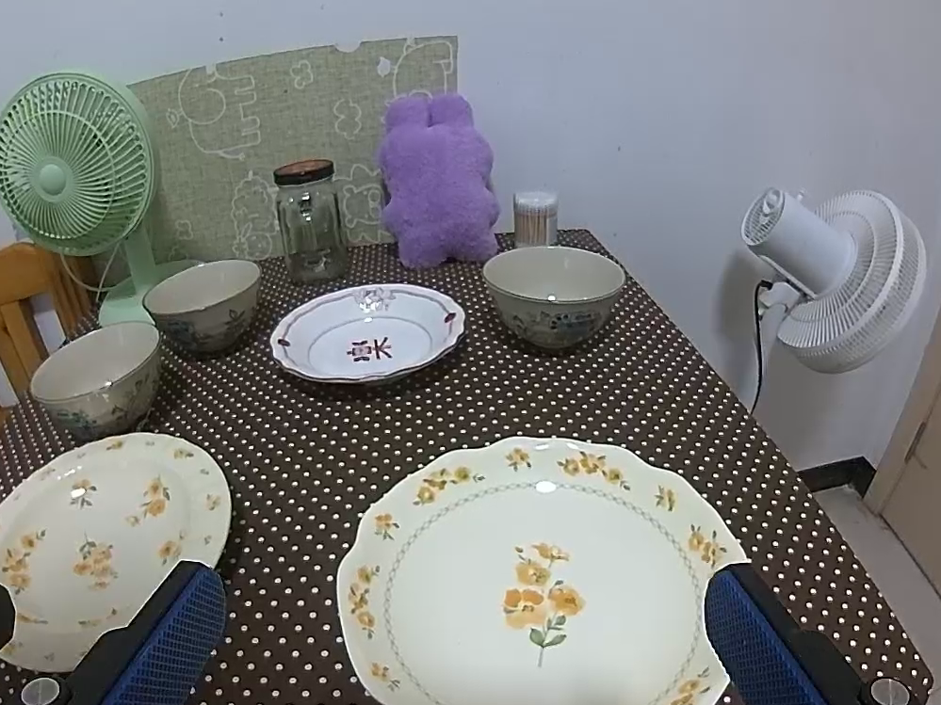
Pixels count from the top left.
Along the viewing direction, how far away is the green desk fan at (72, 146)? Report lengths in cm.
43.7 cm or so.
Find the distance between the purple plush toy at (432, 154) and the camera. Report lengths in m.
0.637 m, roughly.
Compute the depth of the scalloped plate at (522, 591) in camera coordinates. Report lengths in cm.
That's 30.6 cm.
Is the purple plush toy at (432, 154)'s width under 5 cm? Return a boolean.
false
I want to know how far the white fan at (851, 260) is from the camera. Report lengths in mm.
655 mm from the camera.
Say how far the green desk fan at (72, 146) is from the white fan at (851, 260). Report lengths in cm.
Roughly 95.1 cm in a straight line.
